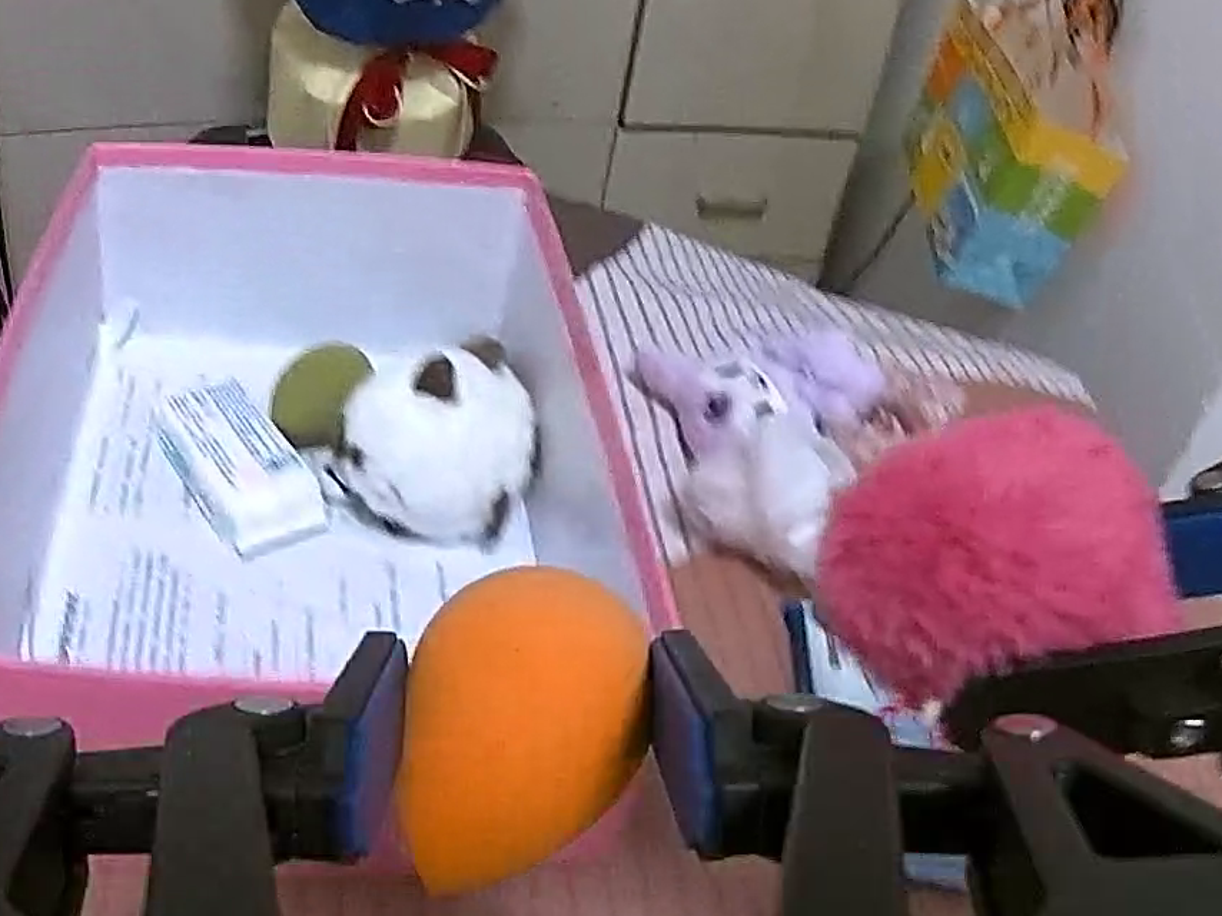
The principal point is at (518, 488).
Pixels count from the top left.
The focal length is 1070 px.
Express the location of the pom-pom relative to the camera as a 3D vector in cm, with the axes being x right, y down, z forward.

7.1, 2.2, 14.8

